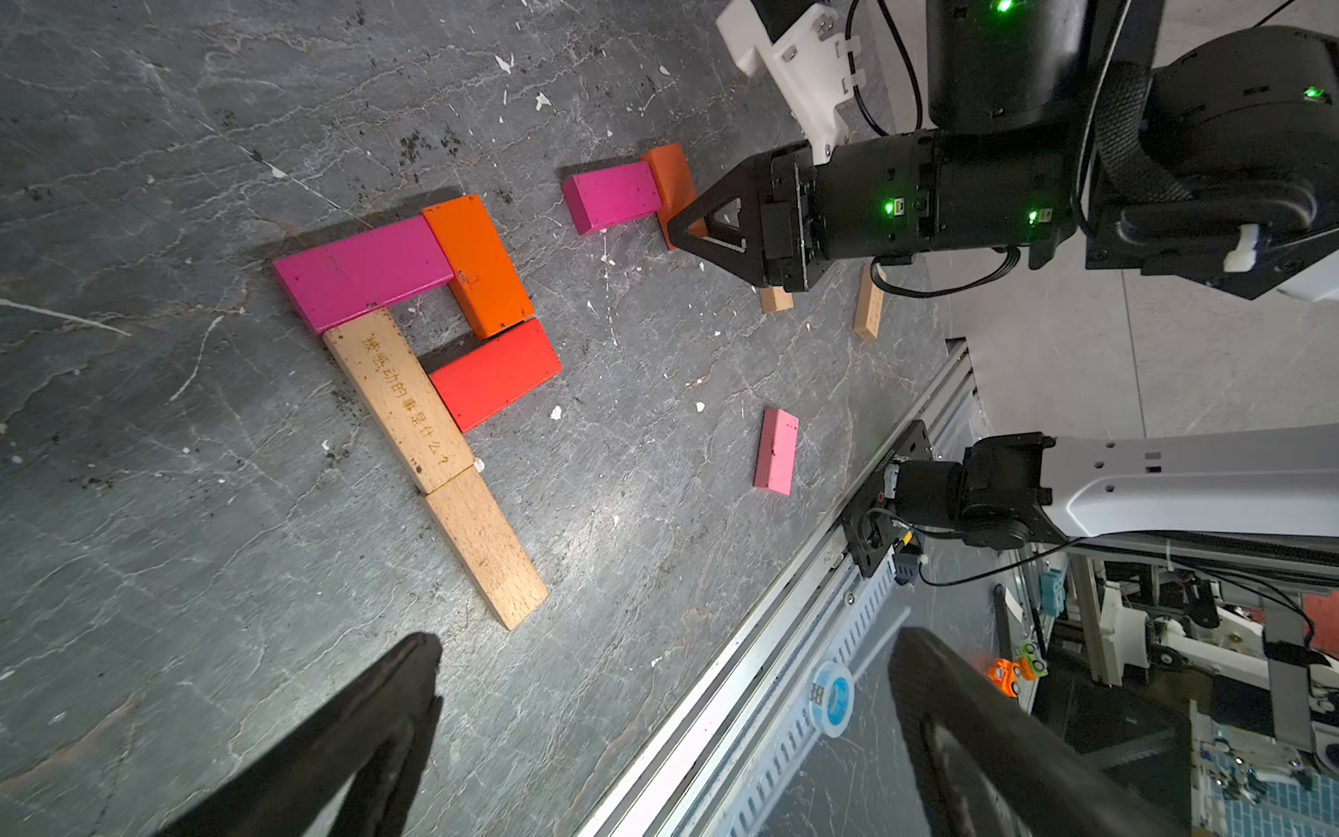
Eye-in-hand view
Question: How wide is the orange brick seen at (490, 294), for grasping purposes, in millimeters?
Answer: 27 millimeters.

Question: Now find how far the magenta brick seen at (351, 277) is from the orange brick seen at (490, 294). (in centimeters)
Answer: 5.6 centimeters.

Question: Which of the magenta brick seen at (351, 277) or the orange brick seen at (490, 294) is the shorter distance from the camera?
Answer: The magenta brick.

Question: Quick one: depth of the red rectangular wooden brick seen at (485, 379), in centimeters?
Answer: 22.0 centimeters.

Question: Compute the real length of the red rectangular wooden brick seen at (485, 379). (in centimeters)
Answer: 5.7 centimeters.

